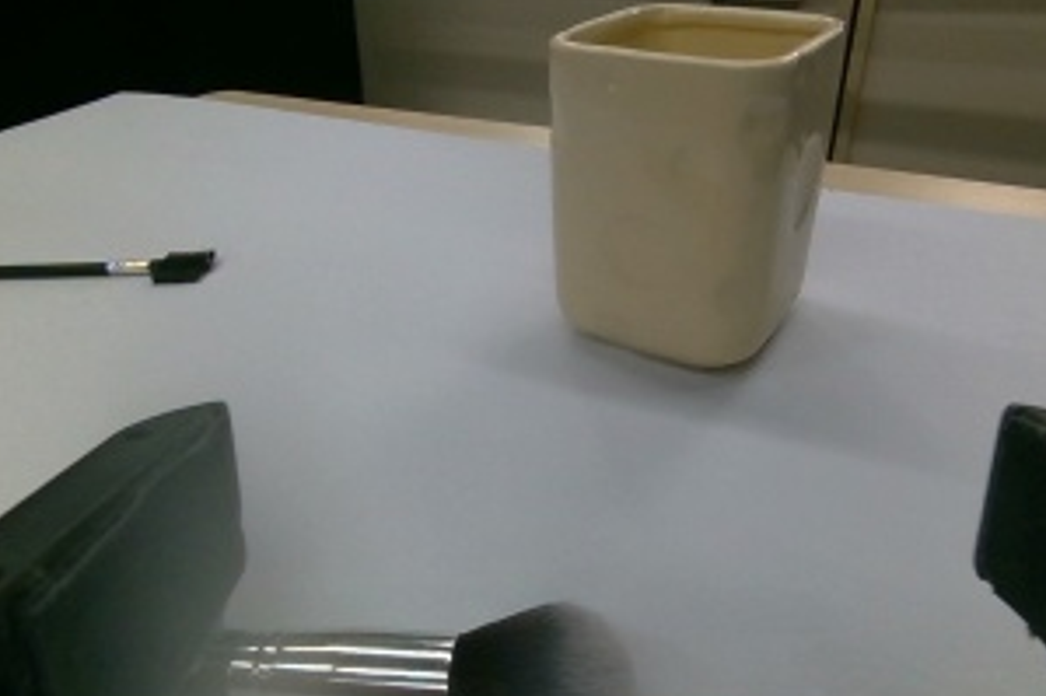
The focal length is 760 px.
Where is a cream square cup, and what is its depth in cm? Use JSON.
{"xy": [694, 180], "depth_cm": 23.1}
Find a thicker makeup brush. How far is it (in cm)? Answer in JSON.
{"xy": [484, 676], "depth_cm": 15.7}
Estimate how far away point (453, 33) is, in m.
1.638
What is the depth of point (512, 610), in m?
0.194
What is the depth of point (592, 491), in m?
0.228
